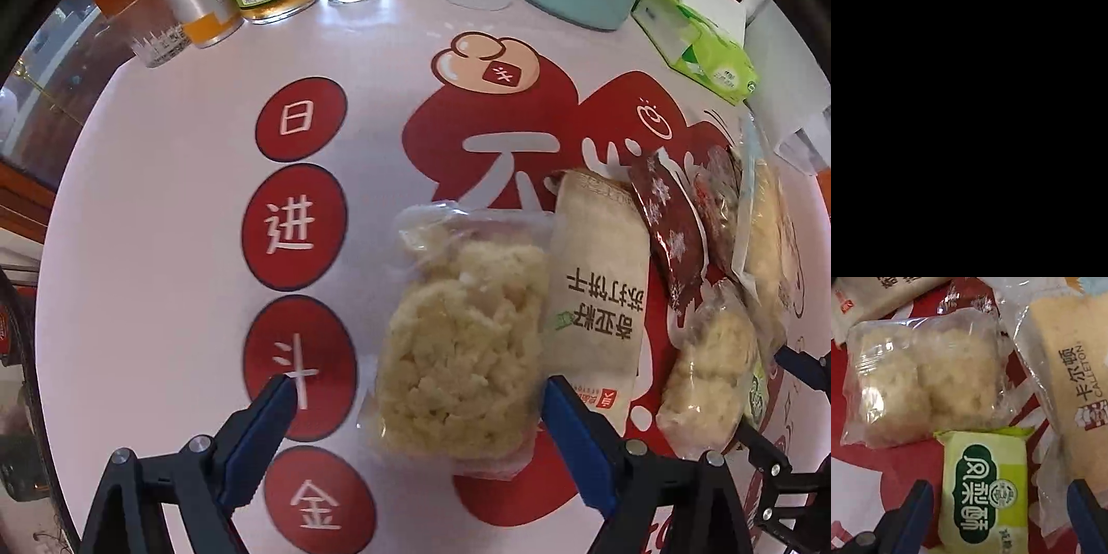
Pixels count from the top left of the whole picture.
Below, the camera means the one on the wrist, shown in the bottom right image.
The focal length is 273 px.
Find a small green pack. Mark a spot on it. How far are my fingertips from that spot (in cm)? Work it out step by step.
Where the fingertips would meet: pixel (1002, 488), depth ≈ 12.9 cm
Small green pack: pixel (985, 499), depth ≈ 11.5 cm
Ahead = object depth − fingertip depth = 11.5 − 12.9 = -1.4 cm
Right of the fingertips ≈ -0.7 cm
Down from the fingertips ≈ 0.1 cm
Total distance = √(ahead² + right² + down²) = √((-1.4)² + (-0.7)² + 0.1²) = 1.6 cm
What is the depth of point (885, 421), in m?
0.118
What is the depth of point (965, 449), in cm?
12.0
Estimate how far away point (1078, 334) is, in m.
0.113
